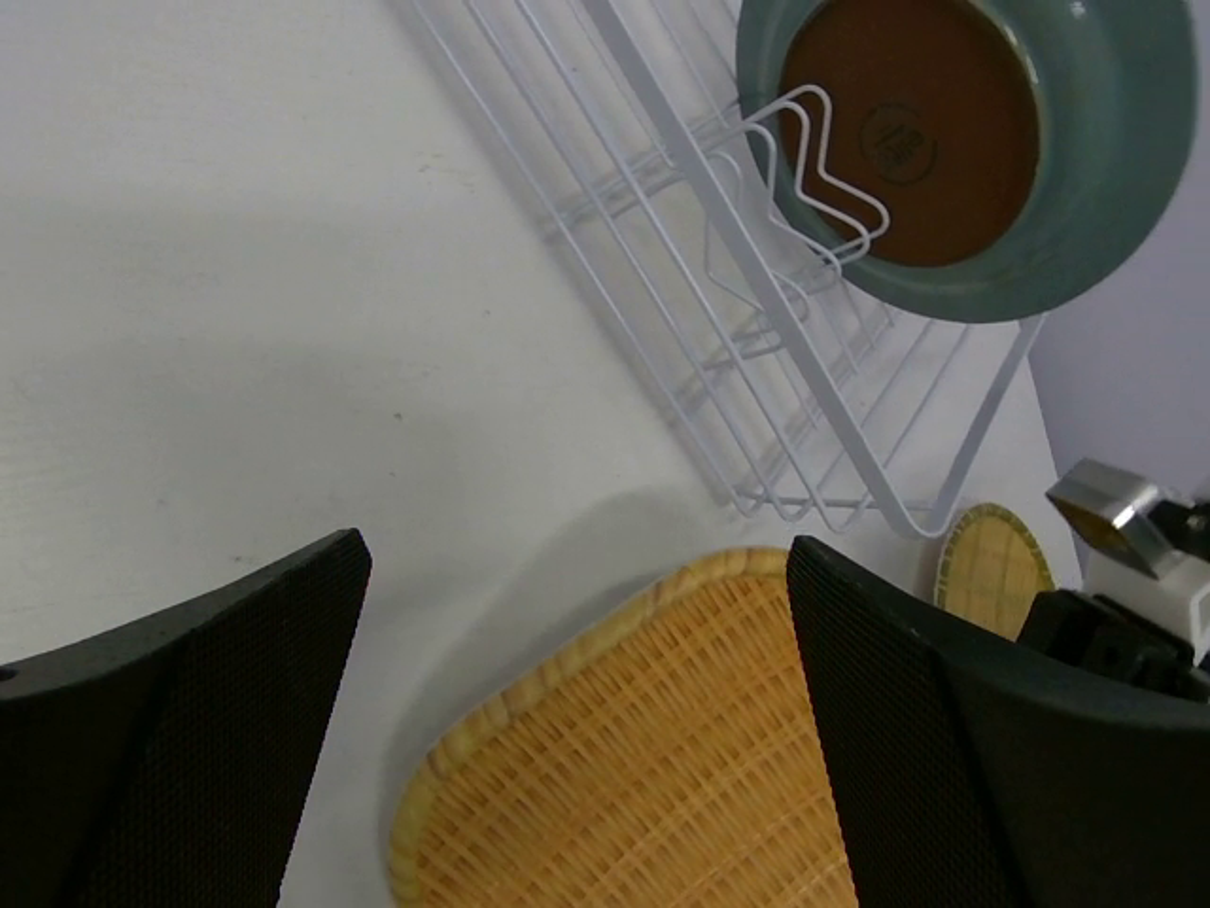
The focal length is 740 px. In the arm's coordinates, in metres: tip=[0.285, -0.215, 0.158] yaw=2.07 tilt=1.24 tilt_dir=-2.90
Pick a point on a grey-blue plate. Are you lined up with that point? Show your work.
Grey-blue plate: pixel (1110, 65)
Going straight down, the gripper lands at: (342, 593)
Error right in the image ~ 0.189 m
Error up in the image ~ 0.187 m
Image right, in the arm's axes = (cos(yaw), sin(yaw)) = (cos(2.07), sin(2.07)) = (-0.479, 0.878)
Image up, in the arm's axes = (-sin(yaw), cos(yaw)) = (-0.878, -0.479)
Move = error right * image right + error up * image up = 0.189 * (-0.479, 0.878) + 0.187 * (-0.878, -0.479) = (-0.255, 0.076) m
Target = tip + move = (0.285, -0.215) + (-0.255, 0.076) = (0.030, -0.139) m
Distance to move = sqrt((-0.255)**2 + 0.076**2) = 0.266 m
Lined up (within 0.02 m)? 0.266 >= 0.02, so no
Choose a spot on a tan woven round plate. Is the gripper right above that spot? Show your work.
Tan woven round plate: pixel (645, 770)
Going straight down, the gripper lands at: (342, 593)
Error right in the image ~ 0.130 m
Error up in the image ~ -0.064 m
Image right, in the arm's axes = (cos(yaw), sin(yaw)) = (cos(2.07), sin(2.07)) = (-0.479, 0.878)
Image up, in the arm's axes = (-sin(yaw), cos(yaw)) = (-0.878, -0.479)
Move = error right * image right + error up * image up = 0.130 * (-0.479, 0.878) + (-0.064) * (-0.878, -0.479) = (-0.006, 0.145) m
Target = tip + move = (0.285, -0.215) + (-0.006, 0.145) = (0.279, -0.070) m
Distance to move = sqrt((-0.006)**2 + 0.145**2) = 0.145 m
Lined up (within 0.02 m)? 0.145 >= 0.02, so no
